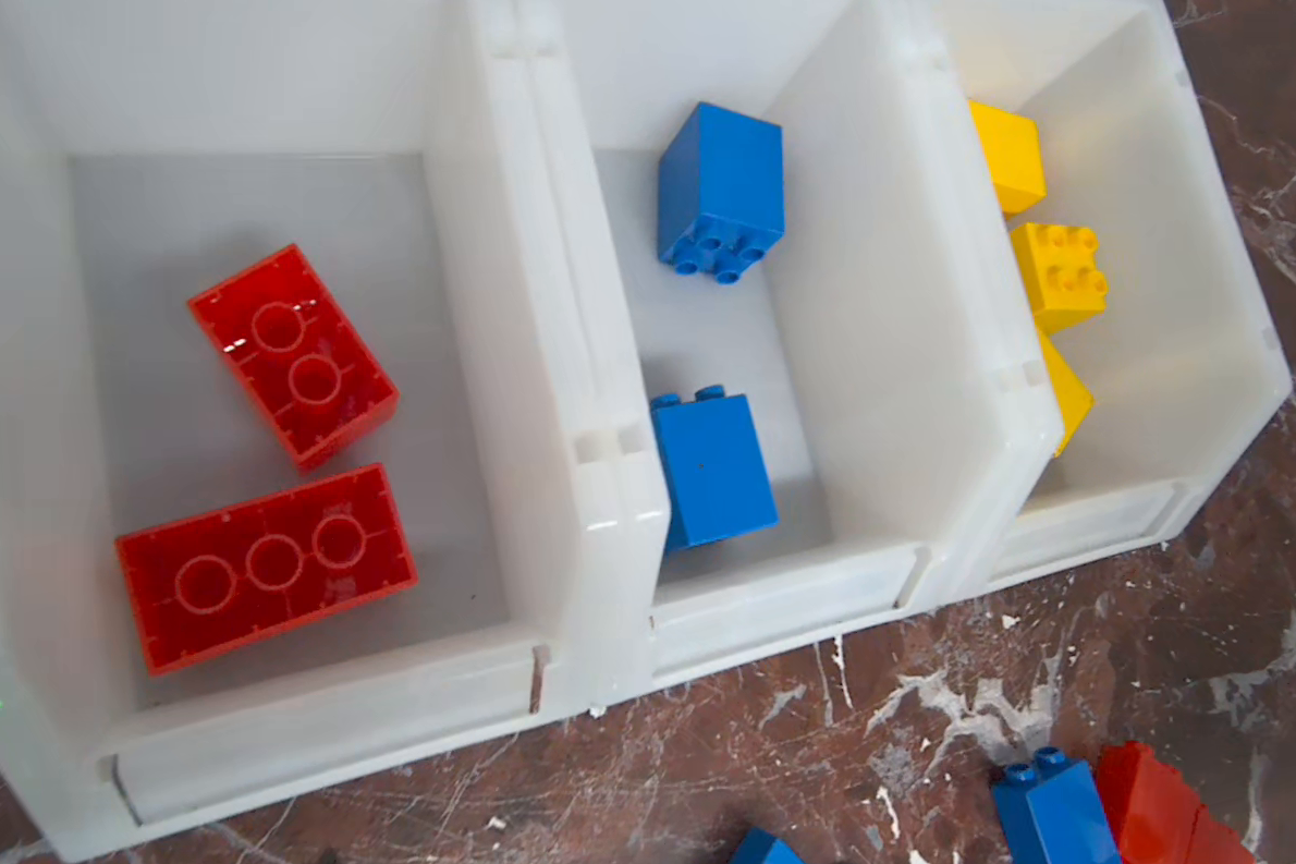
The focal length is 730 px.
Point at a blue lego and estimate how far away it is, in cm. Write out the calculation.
Pixel: (723, 160)
Edge pixels: (658, 193), (783, 193)
Span in the image = 783 - 658 = 125 px
Real span ≈ 4.2 cm
Distance = focal length · real span / span in the image = 730 · 4.2 / 125 = 24.5 cm
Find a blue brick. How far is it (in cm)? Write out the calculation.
Pixel: (1050, 805)
Edge pixels: (1009, 844), (1104, 812)
Span in the image = √((1104 - 1009)² + (844 - 812)²) = 100 px
Real span ≈ 3.6 cm
Distance = focal length · real span / span in the image = 730 · 3.6 / 100 = 26.3 cm
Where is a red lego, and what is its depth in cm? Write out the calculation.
Pixel: (236, 574)
Edge pixels: (245, 503), (285, 630)
Span in the image = √((285 - 245)² + (630 - 503)²) = 133 px
Real span ≈ 3.1 cm
Distance = focal length · real span / span in the image = 730 · 3.1 / 133 = 17.0 cm
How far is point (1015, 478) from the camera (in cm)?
20.3
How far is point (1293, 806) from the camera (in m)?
0.31
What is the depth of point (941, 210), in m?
0.20
